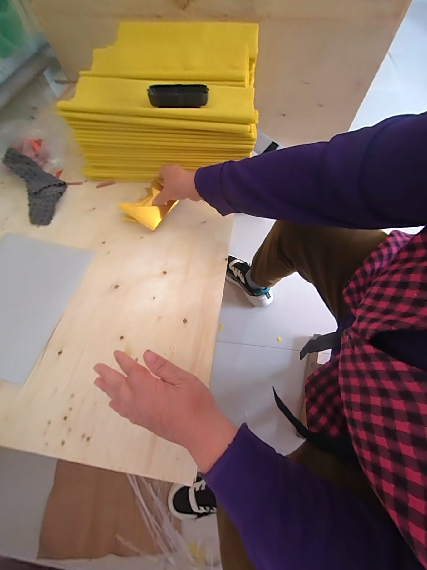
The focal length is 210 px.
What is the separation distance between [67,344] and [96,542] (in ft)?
1.927

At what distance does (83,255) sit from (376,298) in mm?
489

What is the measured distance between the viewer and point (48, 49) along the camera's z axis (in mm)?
707

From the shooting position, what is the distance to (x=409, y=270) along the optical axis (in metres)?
0.213

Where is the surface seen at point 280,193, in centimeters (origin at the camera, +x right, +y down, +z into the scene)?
(9.1, -12.5, 29.1)

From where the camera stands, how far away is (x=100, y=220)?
0.472 metres

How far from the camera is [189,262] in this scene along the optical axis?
1.372 feet

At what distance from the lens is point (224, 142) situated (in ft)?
1.390

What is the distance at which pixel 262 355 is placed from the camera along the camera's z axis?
0.742 m

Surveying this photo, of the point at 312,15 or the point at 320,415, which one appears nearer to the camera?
the point at 320,415

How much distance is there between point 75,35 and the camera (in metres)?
0.691

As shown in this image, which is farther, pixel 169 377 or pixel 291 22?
pixel 291 22

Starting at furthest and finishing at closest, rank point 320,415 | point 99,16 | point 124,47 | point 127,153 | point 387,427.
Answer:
point 99,16, point 124,47, point 127,153, point 320,415, point 387,427

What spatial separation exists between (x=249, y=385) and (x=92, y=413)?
512mm

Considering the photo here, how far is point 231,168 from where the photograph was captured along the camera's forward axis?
33.0 cm

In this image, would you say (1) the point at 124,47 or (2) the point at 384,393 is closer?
(2) the point at 384,393

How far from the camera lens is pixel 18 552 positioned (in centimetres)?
55.5

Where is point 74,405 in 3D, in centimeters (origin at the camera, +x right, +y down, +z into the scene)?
(-20.7, 18.0, 31.8)

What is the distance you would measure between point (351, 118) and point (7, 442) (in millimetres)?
1186

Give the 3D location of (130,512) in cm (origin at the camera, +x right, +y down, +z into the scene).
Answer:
(-23.0, 63.3, 59.7)

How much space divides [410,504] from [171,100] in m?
0.594

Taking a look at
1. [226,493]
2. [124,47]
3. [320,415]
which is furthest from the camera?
[124,47]

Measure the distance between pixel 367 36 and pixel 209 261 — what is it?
77.5 centimetres
